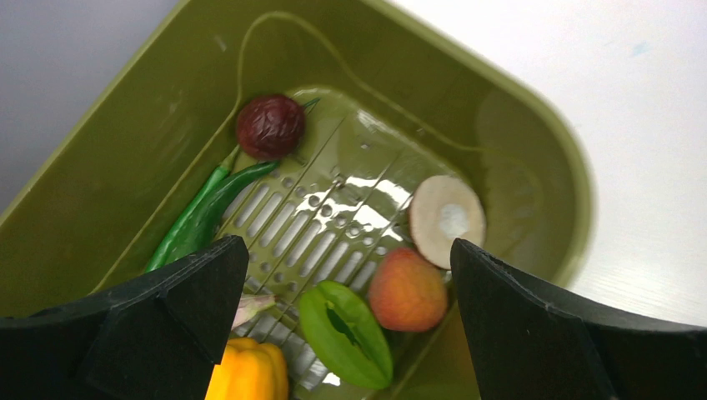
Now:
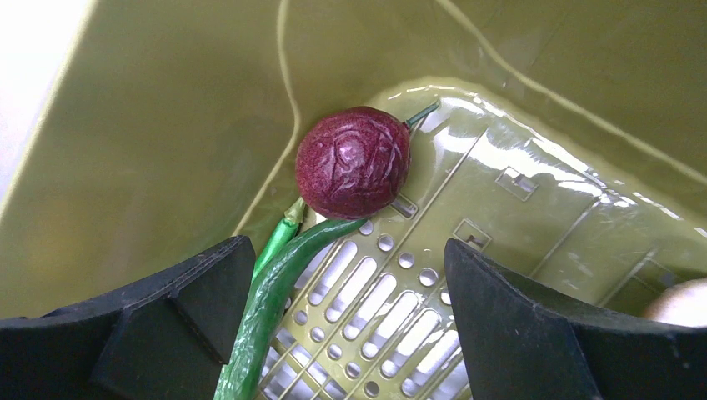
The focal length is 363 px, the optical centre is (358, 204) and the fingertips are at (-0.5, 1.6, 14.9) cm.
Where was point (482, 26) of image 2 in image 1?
[345, 56]
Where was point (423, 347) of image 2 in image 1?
[312, 244]
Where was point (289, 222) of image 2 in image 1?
[222, 169]
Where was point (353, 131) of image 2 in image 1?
[275, 103]
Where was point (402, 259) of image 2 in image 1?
[298, 191]
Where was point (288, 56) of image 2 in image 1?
[245, 58]
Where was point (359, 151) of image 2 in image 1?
[278, 115]
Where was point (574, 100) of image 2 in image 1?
[385, 95]
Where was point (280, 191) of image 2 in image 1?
[216, 149]
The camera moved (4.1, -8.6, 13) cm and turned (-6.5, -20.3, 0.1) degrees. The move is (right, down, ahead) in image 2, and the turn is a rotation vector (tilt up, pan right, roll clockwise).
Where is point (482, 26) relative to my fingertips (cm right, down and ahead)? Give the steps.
Match in image 1: (345, 56)
Lens distortion: small
Corrected for the turn = (345, 56) rotated by (6.5, 20.3, -0.1) degrees = (481, -5)
Parallax in y = -5 - 26 = -31 px
Pixels from centre = -5 - 204 = -209 px
Depth = (focal length * move down - pixels from centre * move ahead) / parallax = (363 * (-8.6) - (-209) * 13) / (-31) = (-3121.8 - (-2717)) / (-31) = -404.8 / (-31) = 13.1 cm
Right of the camera = (x - centre x) * depth / focal length = (482 - 358) * 13.1 / 363 = 4.5 cm
Down from the camera = (y - centre y) * depth / focal length = (26 - 204) * 13.1 / 363 = -6.4 cm
From the fingertips = (right, down, depth) - fingertips = (4.5, -6.4, 13.1) - (-0.5, 1.6, 14.9) = (5.0, -8.0, -1.8) cm
If I closed now, would that point be between the fingertips? no
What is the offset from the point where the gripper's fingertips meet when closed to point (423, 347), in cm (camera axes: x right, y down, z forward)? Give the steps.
Match in image 1: (312, 244)
Lens distortion: small
Corrected for the turn = (312, 244) rotated by (6.5, 20.3, -0.1) degrees = (442, 203)
Parallax in y = 203 - 347 = -144 px
Pixels from centre = 203 - 204 = -1 px
Depth = (focal length * move down - pixels from centre * move ahead) / parallax = (363 * (-8.6) - (-1) * 13) / (-144) = (-3121.8 - (-13)) / (-144) = -3108.8 / (-144) = 21.6 cm
Right of the camera = (x - centre x) * depth / focal length = (423 - 358) * 21.6 / 363 = 3.9 cm
Down from the camera = (y - centre y) * depth / focal length = (347 - 204) * 21.6 / 363 = 8.5 cm
From the fingertips = (right, down, depth) - fingertips = (3.9, 8.5, 21.6) - (-0.5, 1.6, 14.9) = (4.4, 6.9, 6.7) cm
If I closed now, would that point be between the fingertips? no
